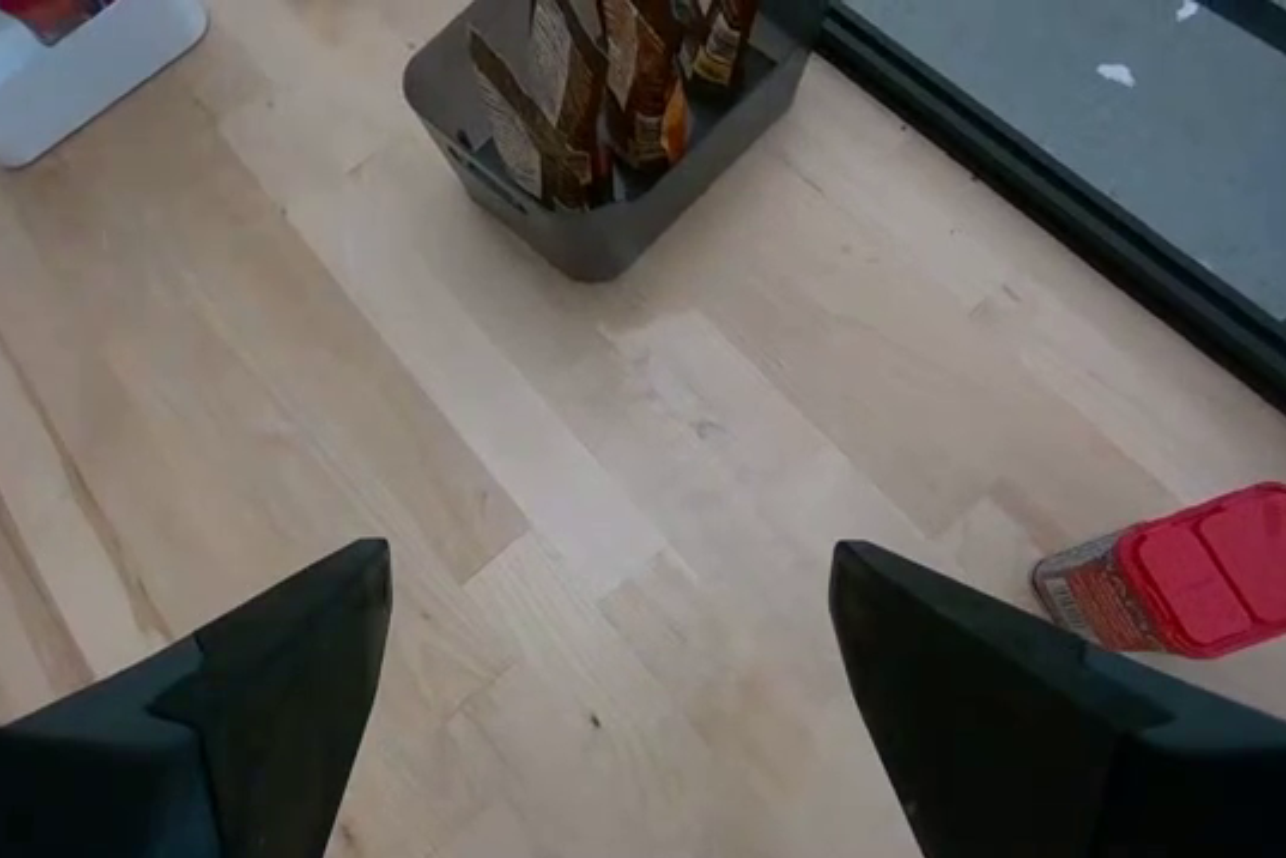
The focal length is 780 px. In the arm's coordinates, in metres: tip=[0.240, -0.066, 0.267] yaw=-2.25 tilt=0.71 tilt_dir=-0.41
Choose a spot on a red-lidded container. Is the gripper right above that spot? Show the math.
Red-lidded container: at (1179, 576)
Where the gripper would land: (687, 653)
Offset right in the picture ~ 0.172 m
Offset up in the picture ~ 0.022 m
Picture right, in the arm's axes = (cos(yaw), sin(yaw)) = (cos(-2.25), sin(-2.25)) = (-0.628, -0.778)
Picture up, in the arm's axes = (-sin(yaw), cos(yaw)) = (0.778, -0.628)
Move = offset right * picture right + offset up * picture up = 0.172 * (-0.628, -0.778) + 0.022 * (0.778, -0.628) = (-0.091, -0.148) m
New position = tip + move = (0.240, -0.066) + (-0.091, -0.148) = (0.149, -0.214) m
Distance to move = sqrt((-0.091)**2 + (-0.148)**2) = 0.174 m
Lined up (within 0.02 m)? 0.174 >= 0.02, so no
